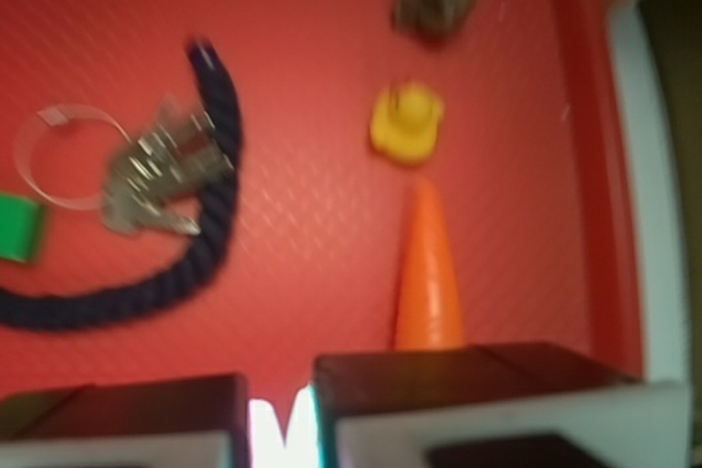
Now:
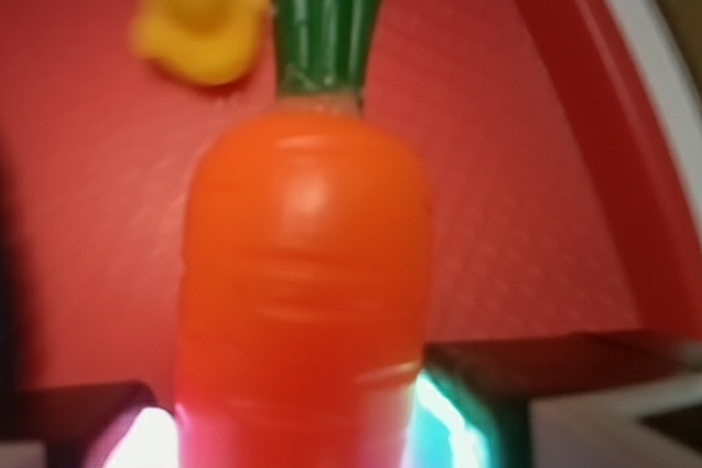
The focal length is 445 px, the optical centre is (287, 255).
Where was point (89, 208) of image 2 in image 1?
[295, 181]
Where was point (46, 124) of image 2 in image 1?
[287, 125]
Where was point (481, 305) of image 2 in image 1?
[499, 314]
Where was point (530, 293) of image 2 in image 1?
[531, 318]
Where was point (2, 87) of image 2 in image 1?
[267, 95]
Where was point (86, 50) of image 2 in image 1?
[322, 91]
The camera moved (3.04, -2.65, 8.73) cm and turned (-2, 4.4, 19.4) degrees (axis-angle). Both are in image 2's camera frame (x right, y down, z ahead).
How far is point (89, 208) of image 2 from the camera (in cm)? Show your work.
Match in image 1: (295, 181)
Lens distortion: small
Without the rotation = (295, 181) rotated by (2, -4.4, -19.4) degrees = (233, 172)
Disparity in x = 233 - 89 = 144 px
Pixels from centre = 233 - 287 = -54 px
Depth = (focal length * move right - pixels from centre * move ahead) / disparity = (445 * 3.04 - (-54) * 8.73) / 144 = (1352.8 - (-471.42)) / 144 = 1824.22 / 144 = 12.7 cm
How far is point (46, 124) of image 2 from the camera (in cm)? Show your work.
Match in image 1: (287, 125)
Lens distortion: too large to triangulate
Estimated depth ~ 12.3 cm
